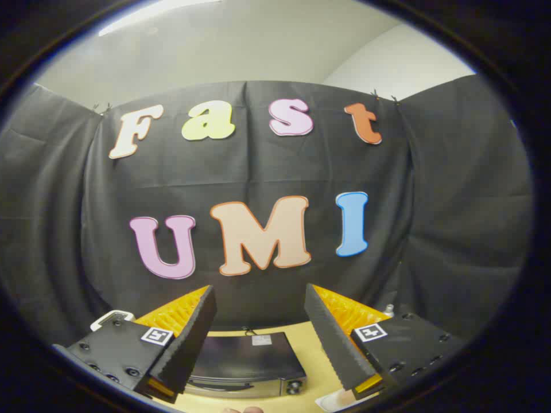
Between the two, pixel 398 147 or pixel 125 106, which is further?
pixel 398 147

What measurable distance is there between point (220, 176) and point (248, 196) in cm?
14.2

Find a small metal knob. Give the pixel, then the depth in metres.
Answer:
(389,310), 0.489 metres

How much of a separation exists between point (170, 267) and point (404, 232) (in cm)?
120.0

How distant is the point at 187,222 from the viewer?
67.0 centimetres

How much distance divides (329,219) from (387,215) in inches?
13.83

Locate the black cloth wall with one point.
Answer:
(437, 229)

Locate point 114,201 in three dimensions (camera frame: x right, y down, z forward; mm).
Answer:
(-721, -39, 619)

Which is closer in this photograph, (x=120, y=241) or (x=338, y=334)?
(x=338, y=334)

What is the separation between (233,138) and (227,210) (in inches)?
13.79

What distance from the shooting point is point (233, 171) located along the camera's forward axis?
723 mm

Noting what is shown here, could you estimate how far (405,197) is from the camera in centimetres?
90.3

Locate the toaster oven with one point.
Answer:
(244, 363)

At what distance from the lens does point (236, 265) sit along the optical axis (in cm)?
68.4

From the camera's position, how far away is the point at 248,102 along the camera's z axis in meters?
0.764

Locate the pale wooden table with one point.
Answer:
(313, 353)

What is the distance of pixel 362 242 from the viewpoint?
810mm

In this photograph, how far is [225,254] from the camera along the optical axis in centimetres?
68.4

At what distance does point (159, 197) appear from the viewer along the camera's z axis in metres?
0.662

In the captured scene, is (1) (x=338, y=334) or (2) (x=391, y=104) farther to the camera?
(2) (x=391, y=104)

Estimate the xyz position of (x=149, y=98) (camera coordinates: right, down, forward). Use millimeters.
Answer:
(-663, -687, 679)
